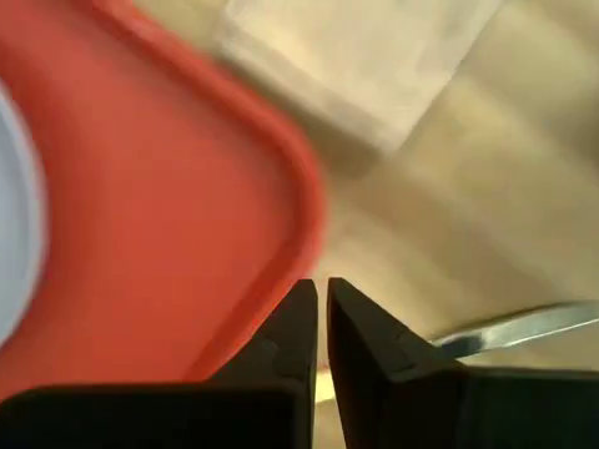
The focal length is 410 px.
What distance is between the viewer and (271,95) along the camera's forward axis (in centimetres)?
22.7

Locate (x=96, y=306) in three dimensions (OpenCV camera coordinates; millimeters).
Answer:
(-138, 55, 267)

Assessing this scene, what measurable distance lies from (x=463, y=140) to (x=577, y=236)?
8.1 centimetres

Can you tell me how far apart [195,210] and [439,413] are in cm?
22.2

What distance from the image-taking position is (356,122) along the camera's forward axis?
0.716 ft

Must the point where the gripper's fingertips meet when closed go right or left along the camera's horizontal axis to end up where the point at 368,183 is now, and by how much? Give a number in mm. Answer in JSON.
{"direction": "right", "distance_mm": 35}

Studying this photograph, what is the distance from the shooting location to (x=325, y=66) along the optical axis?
217 mm

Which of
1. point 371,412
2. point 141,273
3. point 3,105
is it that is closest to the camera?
point 371,412

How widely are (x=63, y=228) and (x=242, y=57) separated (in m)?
0.16

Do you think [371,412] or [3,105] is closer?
[371,412]

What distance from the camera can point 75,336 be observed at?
27.2 centimetres

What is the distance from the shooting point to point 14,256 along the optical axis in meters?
0.26

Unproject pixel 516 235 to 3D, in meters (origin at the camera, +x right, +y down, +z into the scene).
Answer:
(0.120, 0.006, 0.231)

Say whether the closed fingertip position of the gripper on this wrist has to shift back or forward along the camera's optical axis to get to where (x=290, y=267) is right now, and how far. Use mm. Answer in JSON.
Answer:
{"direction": "forward", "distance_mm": 122}

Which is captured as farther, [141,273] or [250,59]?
[141,273]

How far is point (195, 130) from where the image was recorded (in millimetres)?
241

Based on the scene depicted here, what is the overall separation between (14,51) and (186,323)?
207mm

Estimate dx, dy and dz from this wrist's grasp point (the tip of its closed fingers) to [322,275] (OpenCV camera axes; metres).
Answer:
(0.009, 0.012, 0.138)

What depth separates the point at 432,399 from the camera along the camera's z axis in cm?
4.6

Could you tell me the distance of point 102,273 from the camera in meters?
0.26

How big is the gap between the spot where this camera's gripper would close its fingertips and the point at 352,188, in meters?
0.14

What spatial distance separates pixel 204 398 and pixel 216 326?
23.4 cm

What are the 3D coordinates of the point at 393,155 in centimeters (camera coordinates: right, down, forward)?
(5.3, -3.9, 23.2)

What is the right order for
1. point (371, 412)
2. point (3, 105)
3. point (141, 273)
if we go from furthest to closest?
point (141, 273) > point (3, 105) > point (371, 412)

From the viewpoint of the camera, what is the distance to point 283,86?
0.22m

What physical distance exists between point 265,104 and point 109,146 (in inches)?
4.27

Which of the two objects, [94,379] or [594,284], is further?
[94,379]
